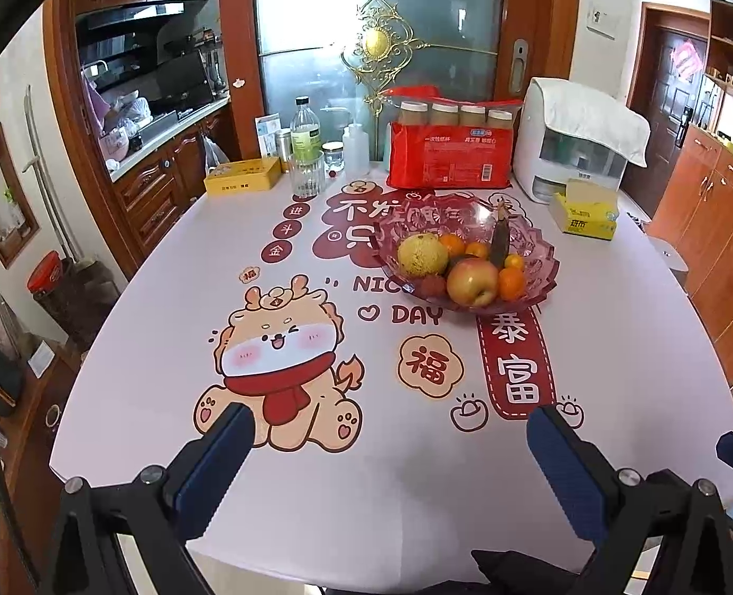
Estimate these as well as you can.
Looking at the red-yellow apple at [472, 281] and the white appliance at [574, 136], the one further back is the white appliance.
Looking at the small red fruit at [434, 287] and the dark upright banana at [500, 244], the one further back is the dark upright banana.
Looking at point [629, 180] and point [526, 95], the one further back is point [629, 180].
